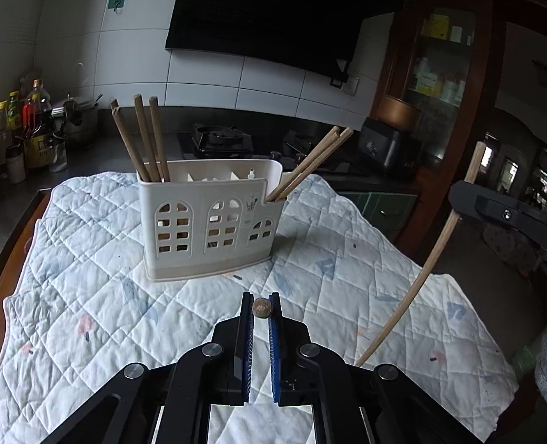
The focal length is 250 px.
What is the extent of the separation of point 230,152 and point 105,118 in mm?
576

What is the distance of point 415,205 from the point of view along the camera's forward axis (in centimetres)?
119.3

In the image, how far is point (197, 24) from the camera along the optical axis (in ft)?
2.43

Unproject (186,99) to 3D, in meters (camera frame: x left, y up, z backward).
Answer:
(0.375, 0.546, -0.974)

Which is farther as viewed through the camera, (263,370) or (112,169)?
(112,169)

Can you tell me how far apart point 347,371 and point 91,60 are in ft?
3.96

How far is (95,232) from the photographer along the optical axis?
1.145ft

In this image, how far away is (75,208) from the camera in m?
0.39

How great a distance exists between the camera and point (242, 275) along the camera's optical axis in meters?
0.35

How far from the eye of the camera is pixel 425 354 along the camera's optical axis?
0.28m

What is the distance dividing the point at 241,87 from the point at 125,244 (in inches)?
37.94

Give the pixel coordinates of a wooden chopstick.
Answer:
[261, 307]

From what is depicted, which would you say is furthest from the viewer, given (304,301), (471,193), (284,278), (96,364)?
(284,278)

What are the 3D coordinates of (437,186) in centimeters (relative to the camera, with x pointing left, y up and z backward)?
(-82.9, 19.1, -107.9)

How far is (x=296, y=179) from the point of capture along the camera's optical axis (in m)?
0.30

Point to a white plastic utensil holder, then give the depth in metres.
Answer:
(210, 225), 0.295 metres

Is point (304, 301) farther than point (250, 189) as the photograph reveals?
Yes

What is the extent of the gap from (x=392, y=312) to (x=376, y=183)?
758 millimetres

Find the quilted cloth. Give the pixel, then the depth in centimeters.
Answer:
(95,283), 26.8 centimeters

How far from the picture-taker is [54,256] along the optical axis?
0.910 feet
